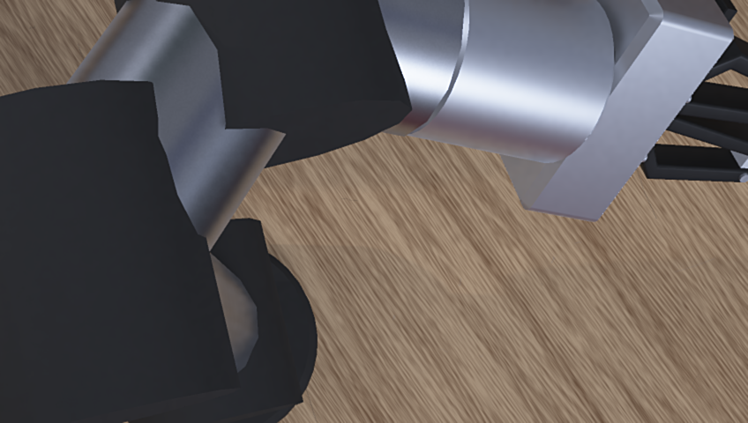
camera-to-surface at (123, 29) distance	54.9 centimetres
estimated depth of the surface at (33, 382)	48.9 centimetres
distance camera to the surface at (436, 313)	101.0 centimetres
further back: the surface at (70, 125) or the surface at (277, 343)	The surface at (277, 343)
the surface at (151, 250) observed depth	50.8 centimetres
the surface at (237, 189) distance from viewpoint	55.1 centimetres
